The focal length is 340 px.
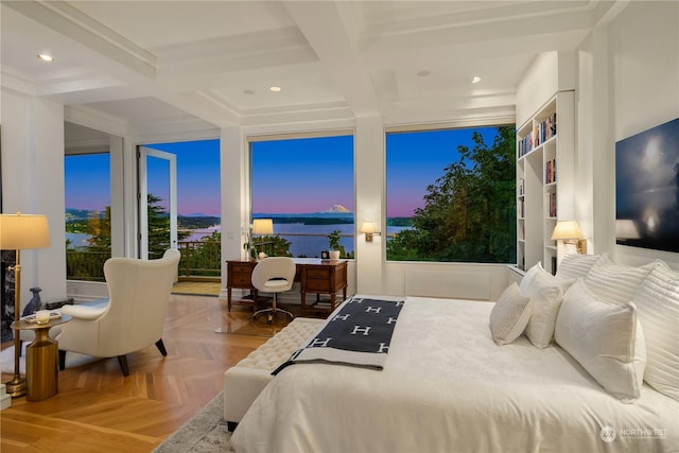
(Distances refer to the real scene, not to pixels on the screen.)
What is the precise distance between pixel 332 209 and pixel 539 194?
11.2 feet

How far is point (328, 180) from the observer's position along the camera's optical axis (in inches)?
277

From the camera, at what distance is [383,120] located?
16.7ft

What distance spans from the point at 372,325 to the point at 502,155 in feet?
13.0

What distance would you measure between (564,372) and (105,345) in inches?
127

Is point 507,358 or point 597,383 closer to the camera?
point 597,383

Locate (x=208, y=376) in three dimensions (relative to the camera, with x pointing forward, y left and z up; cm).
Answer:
(286, 111, -127)

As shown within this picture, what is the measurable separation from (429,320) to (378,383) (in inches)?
39.5

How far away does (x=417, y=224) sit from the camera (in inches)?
220

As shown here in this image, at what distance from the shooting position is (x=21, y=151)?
404 cm

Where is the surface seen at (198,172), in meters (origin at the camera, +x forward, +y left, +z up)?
(8.37, 3.48, 1.34)

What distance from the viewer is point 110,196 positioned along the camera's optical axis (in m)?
6.01

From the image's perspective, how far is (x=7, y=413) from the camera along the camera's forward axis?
7.54 ft

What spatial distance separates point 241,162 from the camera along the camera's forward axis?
219 inches

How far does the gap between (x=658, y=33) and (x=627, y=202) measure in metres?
1.01

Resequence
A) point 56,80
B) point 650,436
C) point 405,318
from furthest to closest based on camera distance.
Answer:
1. point 56,80
2. point 405,318
3. point 650,436

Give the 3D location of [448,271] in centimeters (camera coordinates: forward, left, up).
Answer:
(507, -163, -67)

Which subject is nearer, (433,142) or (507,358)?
(507,358)

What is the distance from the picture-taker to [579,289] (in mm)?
1888

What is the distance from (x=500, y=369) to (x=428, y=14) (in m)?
2.82

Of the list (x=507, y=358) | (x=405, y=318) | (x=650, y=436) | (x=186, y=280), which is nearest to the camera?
(x=650, y=436)

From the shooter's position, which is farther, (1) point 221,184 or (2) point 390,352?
(1) point 221,184

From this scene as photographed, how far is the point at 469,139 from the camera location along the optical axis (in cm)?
552
